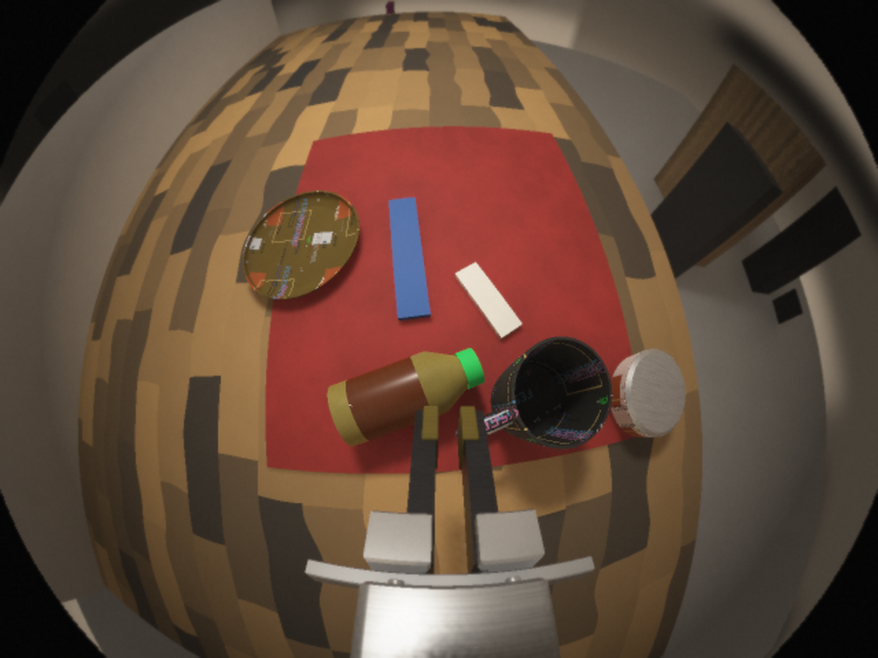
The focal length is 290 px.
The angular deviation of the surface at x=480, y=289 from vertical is 90°.
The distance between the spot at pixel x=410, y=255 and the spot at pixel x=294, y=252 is 131 mm.
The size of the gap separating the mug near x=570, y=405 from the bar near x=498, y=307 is 27 mm.
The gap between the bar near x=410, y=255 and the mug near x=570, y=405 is 82 mm.
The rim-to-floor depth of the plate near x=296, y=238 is 10 mm.
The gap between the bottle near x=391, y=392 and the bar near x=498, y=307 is 37 mm.
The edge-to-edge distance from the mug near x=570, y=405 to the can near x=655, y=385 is 50 mm.
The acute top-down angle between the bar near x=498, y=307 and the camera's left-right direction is 57°.
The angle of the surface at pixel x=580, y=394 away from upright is 2°.
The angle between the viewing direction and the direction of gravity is 17°.
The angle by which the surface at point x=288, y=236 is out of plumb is 90°.
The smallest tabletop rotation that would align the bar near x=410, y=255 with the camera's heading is 11°.
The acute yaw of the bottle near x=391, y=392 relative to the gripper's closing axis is 23°.
